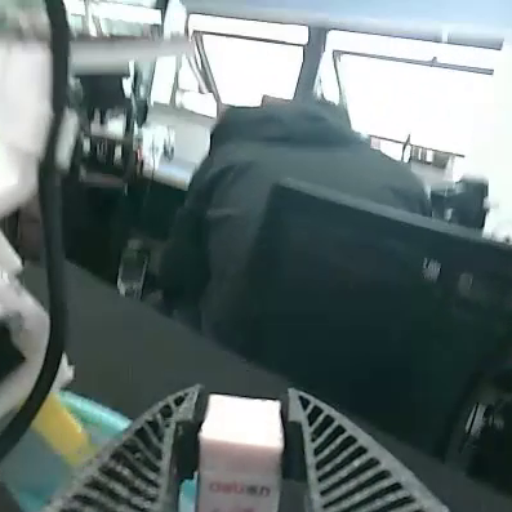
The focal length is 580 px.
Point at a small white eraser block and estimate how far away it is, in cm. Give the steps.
Location: (237, 495)
Endpoints: (193, 505), (277, 510)
Span in the image = sqrt((277 - 193)^2 + (510 - 505)^2) = 84 px
True span ≈ 1.8 cm
Depth = focal length * true span / span in the image = 580 * 1.8 / 84 = 12.4 cm
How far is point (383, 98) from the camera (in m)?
2.595
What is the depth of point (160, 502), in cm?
9.3
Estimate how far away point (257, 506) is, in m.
0.124
